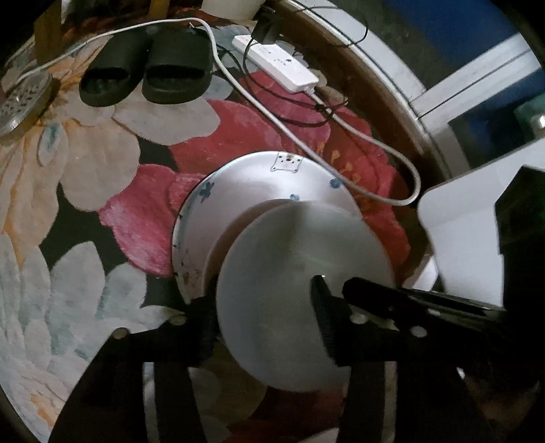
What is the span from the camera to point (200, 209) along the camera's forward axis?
0.514 ft

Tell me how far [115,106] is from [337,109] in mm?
393

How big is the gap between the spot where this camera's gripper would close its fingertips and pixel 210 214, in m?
0.075

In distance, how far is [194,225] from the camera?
0.155 metres

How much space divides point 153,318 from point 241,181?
152 mm

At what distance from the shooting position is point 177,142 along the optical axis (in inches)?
8.35

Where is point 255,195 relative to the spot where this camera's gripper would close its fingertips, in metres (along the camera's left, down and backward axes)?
(0.015, -0.065, -0.067)

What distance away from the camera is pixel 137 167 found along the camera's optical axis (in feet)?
0.609

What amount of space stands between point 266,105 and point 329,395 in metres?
0.426

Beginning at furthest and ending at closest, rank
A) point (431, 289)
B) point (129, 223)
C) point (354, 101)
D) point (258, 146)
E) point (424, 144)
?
1. point (354, 101)
2. point (424, 144)
3. point (431, 289)
4. point (258, 146)
5. point (129, 223)

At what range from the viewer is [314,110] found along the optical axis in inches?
12.98

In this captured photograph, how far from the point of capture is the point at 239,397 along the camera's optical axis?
0.537ft

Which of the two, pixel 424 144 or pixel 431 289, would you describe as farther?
pixel 424 144

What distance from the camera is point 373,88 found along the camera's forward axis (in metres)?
0.356

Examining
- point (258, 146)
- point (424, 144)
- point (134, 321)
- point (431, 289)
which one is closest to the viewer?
point (134, 321)

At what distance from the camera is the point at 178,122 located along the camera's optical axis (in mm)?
218

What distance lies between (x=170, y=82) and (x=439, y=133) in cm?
51.5

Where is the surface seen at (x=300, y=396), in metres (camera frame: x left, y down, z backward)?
(-0.034, 0.200, -0.188)

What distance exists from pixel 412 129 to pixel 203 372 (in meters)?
0.551

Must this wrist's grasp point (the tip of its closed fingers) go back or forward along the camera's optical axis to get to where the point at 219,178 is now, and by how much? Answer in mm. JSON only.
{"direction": "forward", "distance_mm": 32}

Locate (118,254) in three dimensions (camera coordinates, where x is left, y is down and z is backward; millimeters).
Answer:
(145, 26, -160)

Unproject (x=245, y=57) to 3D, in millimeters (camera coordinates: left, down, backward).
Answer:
(45, -295, -275)

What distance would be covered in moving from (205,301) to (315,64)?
560mm

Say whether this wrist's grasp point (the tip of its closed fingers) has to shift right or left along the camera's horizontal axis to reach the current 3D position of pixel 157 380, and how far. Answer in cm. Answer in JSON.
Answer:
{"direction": "left", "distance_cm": 3.6}

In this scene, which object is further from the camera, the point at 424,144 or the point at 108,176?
the point at 424,144

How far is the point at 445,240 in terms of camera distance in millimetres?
252

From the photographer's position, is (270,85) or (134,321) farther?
(270,85)
